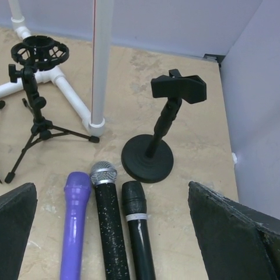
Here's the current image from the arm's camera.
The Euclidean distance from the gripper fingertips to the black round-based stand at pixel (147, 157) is 37.9 centimeters.
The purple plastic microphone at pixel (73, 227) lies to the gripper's left.
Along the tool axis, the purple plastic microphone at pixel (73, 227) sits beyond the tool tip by 10.4 centimeters.
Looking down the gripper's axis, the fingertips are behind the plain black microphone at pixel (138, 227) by 10.9 centimeters.
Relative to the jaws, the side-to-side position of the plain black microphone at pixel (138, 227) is 4.2 centimeters right.
